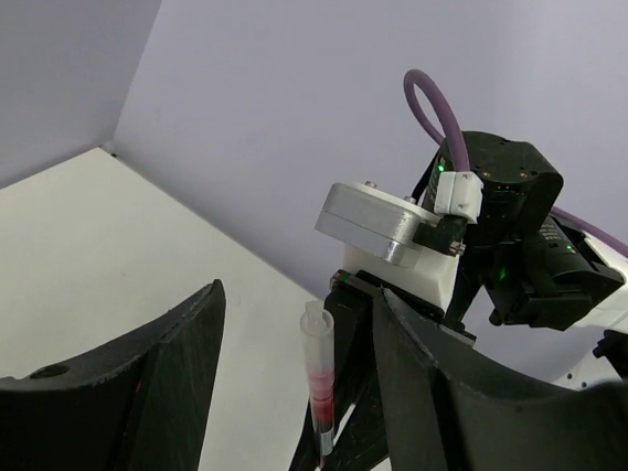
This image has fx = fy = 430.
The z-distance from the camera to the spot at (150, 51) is 0.728 metres.
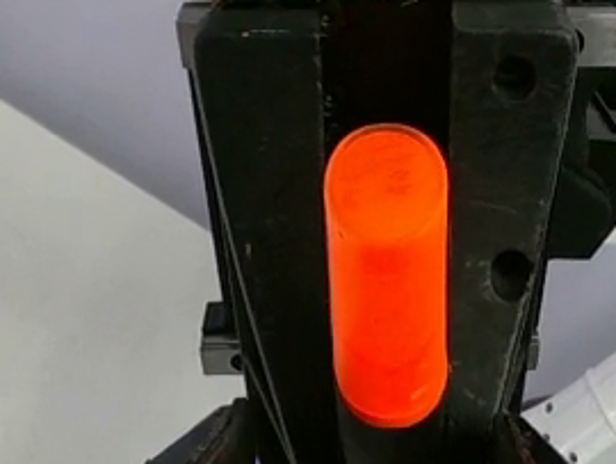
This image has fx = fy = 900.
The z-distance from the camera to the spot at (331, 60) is 0.158 metres.
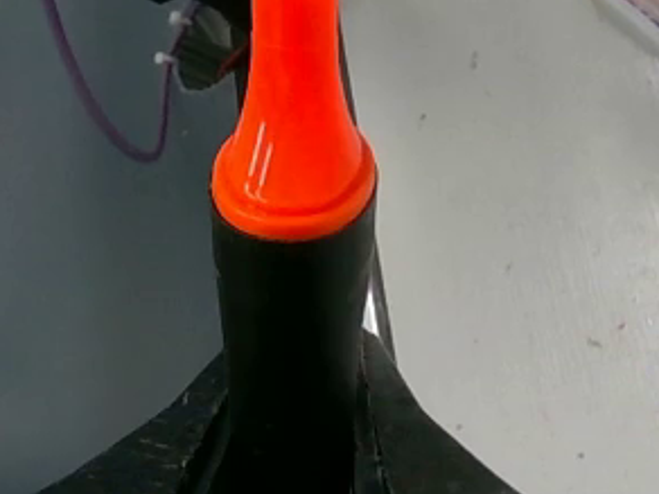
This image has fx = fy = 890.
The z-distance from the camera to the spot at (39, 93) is 0.839 metres.
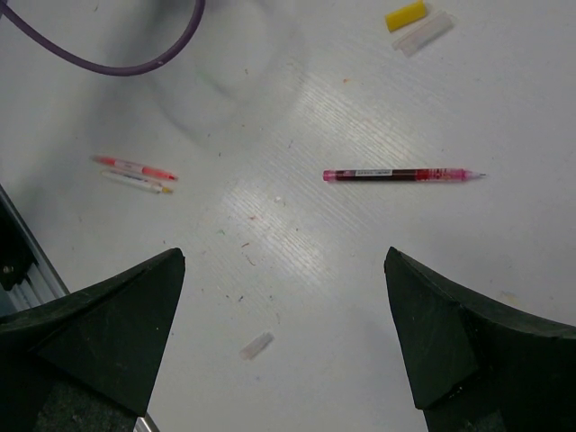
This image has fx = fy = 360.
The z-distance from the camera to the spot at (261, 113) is 0.345 metres.
